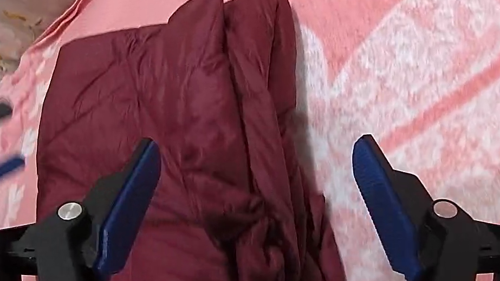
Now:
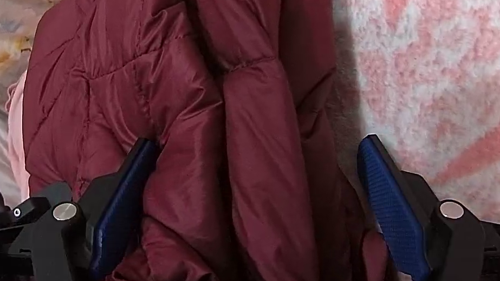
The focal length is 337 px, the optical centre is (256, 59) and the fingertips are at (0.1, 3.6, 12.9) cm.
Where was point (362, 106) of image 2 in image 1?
[309, 128]
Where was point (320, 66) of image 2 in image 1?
[288, 101]
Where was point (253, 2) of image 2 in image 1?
[254, 63]
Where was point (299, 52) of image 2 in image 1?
[277, 92]
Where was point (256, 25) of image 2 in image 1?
[259, 74]
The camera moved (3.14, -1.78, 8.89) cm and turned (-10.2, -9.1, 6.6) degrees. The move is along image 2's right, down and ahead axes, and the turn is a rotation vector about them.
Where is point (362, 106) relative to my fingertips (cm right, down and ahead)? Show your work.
Same point in image 1: (309, 128)
Lens distortion: small
Corrected for the turn = (309, 128) rotated by (10.2, 9.1, -6.6) degrees = (369, 59)
Disparity in y = 59 - 106 = -47 px
Pixels from centre = 59 - 59 = 0 px
Depth = (focal length * move down - pixels from centre * move ahead) / disparity = (337 * (-1.78) - 0 * 8.89) / (-47) = (-599.86 - 0) / (-47) = -599.86 / (-47) = 12.8 cm
Right of the camera ≈ 4.2 cm
Down from the camera ≈ 1.9 cm
Offset = (right, down, depth) - fingertips = (4.2, 1.9, 12.8) - (0.1, 3.6, 12.9) = (4.1, -1.7, -0.1) cm
Would closing now pinch that exact spot? maybe
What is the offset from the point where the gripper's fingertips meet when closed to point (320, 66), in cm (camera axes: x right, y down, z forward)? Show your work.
Same point in image 1: (288, 101)
Lens distortion: small
Corrected for the turn = (288, 101) rotated by (10.2, 9.1, -6.6) degrees = (344, 34)
Disparity in y = 34 - 66 = -32 px
Pixels from centre = 34 - 59 = -25 px
Depth = (focal length * move down - pixels from centre * move ahead) / disparity = (337 * (-1.78) - (-25) * 8.89) / (-32) = (-599.86 - (-222.25)) / (-32) = -377.61 / (-32) = 11.8 cm
Right of the camera = (x - centre x) * depth / focal length = (320 - 256) * 11.8 / 337 = 2.2 cm
Down from the camera = (y - centre y) * depth / focal length = (66 - 59) * 11.8 / 337 = 0.2 cm
Offset = (right, down, depth) - fingertips = (2.2, 0.2, 11.8) - (0.1, 3.6, 12.9) = (2.1, -3.4, -1.1) cm
Would closing now pinch that exact spot? no
